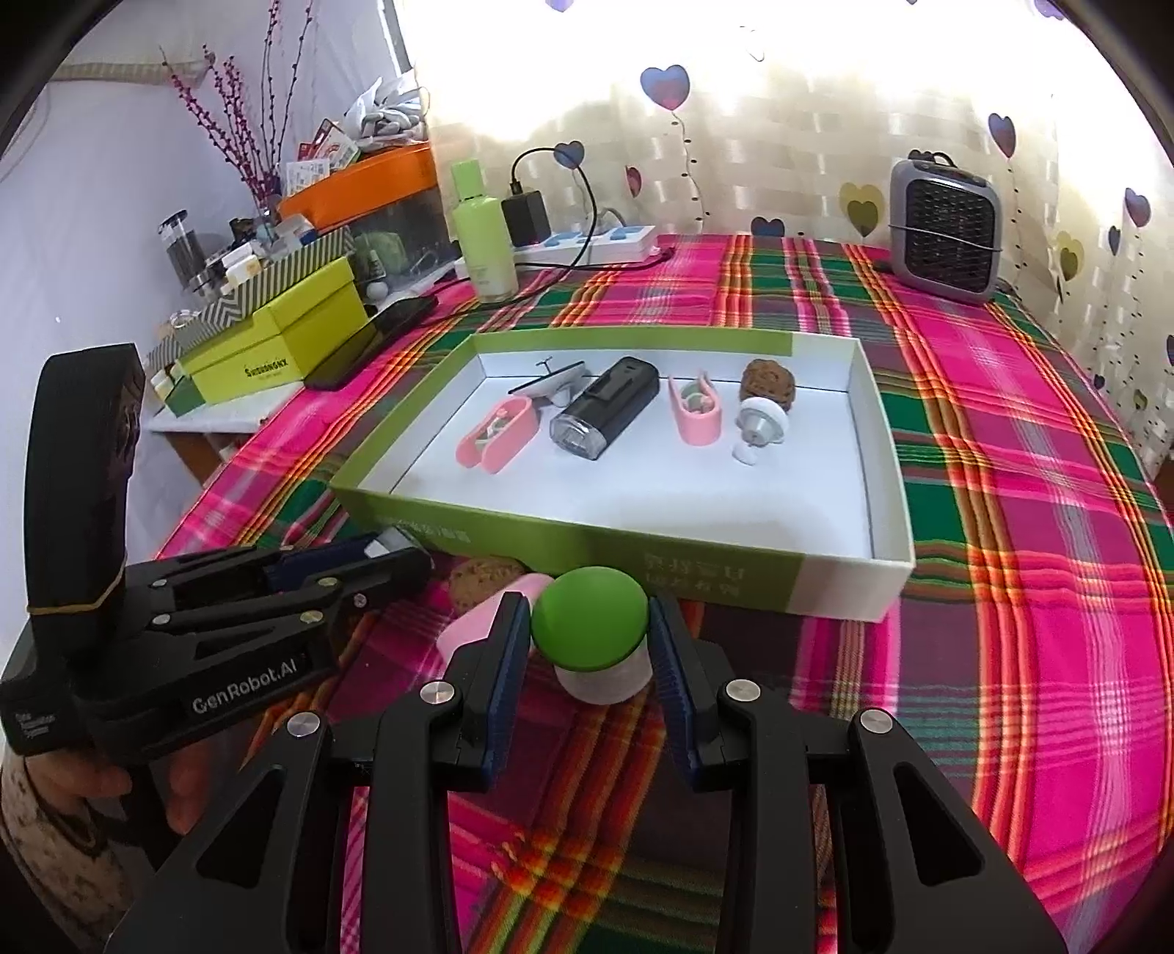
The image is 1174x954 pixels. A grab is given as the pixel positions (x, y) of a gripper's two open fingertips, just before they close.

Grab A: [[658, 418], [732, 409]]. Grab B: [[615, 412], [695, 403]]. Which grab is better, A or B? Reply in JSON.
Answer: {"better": "A", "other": "finger_hits_object"}

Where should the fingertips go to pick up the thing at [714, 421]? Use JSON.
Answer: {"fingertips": [[655, 423], [737, 412]]}

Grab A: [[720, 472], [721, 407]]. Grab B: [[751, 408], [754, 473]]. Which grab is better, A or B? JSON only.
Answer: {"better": "B", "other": "slips"}

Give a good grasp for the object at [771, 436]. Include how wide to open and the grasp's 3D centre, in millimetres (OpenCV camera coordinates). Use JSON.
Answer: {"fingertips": [[743, 476], [790, 412]], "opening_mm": 54, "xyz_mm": [87, -24, 198]}

